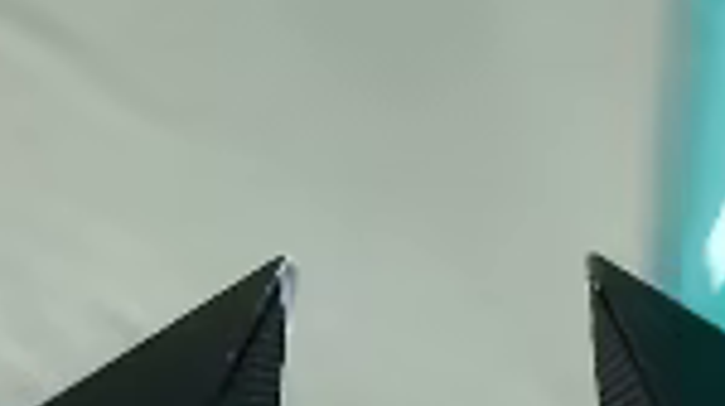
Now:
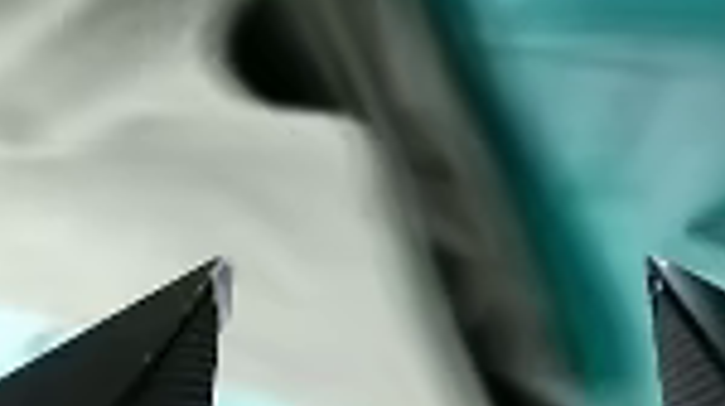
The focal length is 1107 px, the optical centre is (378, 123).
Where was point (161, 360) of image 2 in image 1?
on the gripper
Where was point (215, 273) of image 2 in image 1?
on the gripper
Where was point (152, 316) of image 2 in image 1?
on the gripper
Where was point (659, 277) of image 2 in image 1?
on the gripper
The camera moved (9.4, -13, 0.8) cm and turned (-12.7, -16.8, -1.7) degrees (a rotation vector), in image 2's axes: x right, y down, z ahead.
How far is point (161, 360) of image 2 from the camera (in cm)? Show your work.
Same point in image 1: it moves with the camera, so can't triangulate
Depth ≈ 13.6 cm
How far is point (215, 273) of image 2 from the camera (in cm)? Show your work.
Same point in image 1: it moves with the camera, so can't triangulate
Depth ≈ 16.1 cm
